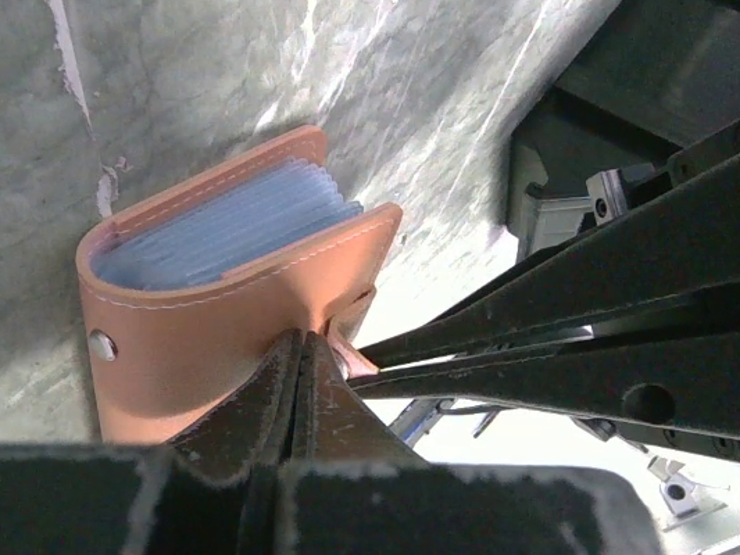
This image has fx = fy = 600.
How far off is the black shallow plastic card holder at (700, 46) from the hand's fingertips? Roughly 233 mm.
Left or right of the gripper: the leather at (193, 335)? Left.
